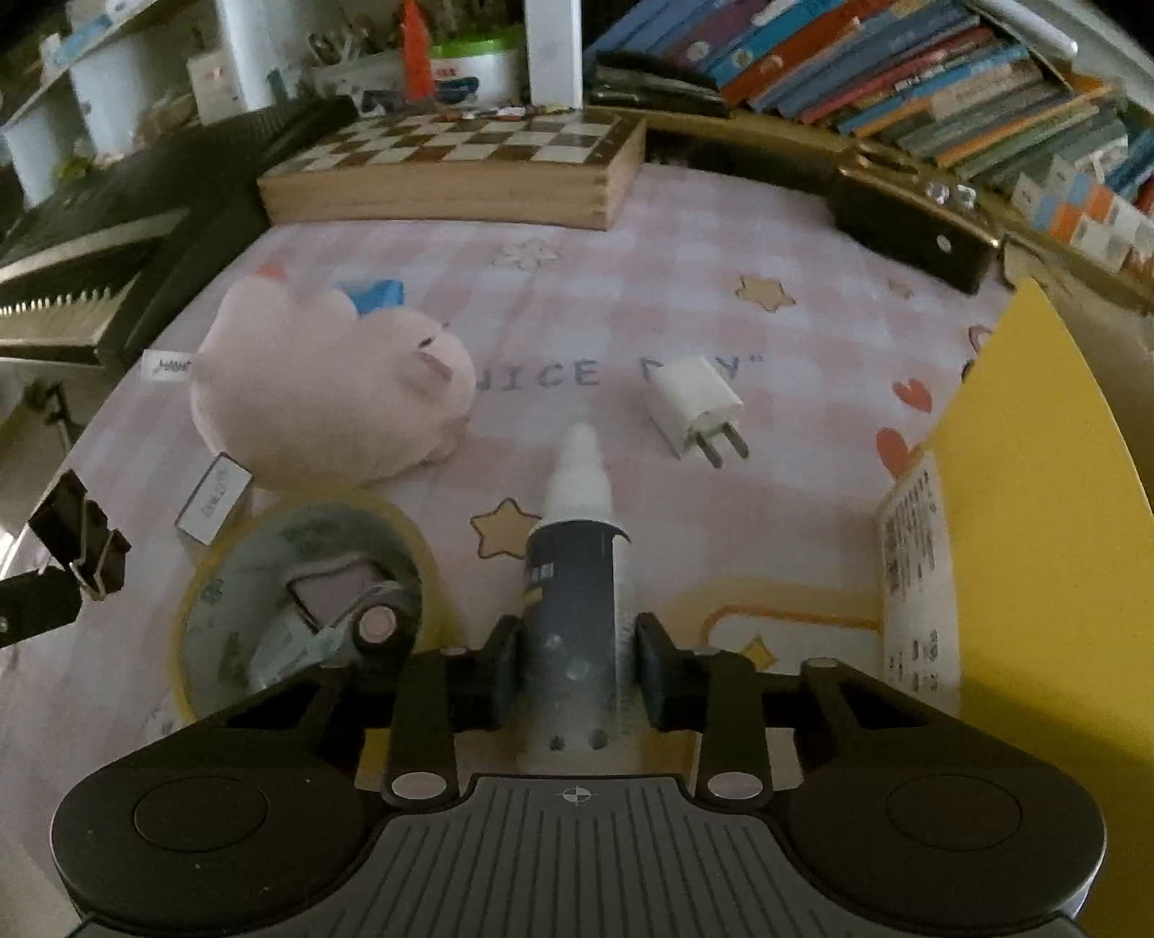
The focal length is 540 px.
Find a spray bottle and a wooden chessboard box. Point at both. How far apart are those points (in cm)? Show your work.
Spray bottle: at (578, 649), depth: about 12.1 cm
Wooden chessboard box: at (570, 167), depth: about 28.0 cm
Gap across the image: about 23.4 cm
Depth gap = 28.0 - 12.1 = 15.9 cm
Straight-line distance = sqrt(gap across the image^2 + depth gap^2) = sqrt(23.4^2 + 15.9^2) = 28.3 cm
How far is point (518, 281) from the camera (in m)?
0.280
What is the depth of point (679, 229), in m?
0.316
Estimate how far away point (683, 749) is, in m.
0.142
